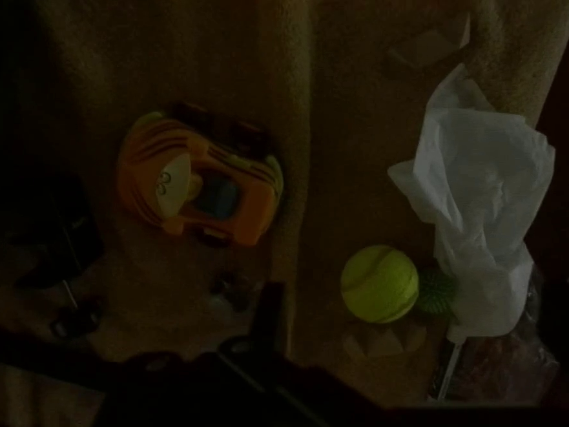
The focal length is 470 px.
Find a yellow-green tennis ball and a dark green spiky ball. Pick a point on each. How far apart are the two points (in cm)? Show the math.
Yellow-green tennis ball: at (379, 284), depth ≈ 35.6 cm
Dark green spiky ball: at (436, 292), depth ≈ 39.0 cm
Gap across the image ≈ 5.2 cm
Depth gap = 39.0 - 35.6 = 3.4 cm
Distance = sqrt(gap across the image^2 + depth gap^2) = sqrt(5.2^2 + 3.4^2) = 6.2 cm
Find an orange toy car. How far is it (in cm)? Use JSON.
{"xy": [201, 180], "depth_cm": 33.1}
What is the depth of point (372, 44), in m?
0.348
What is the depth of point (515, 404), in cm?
42.4
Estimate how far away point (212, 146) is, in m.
0.325
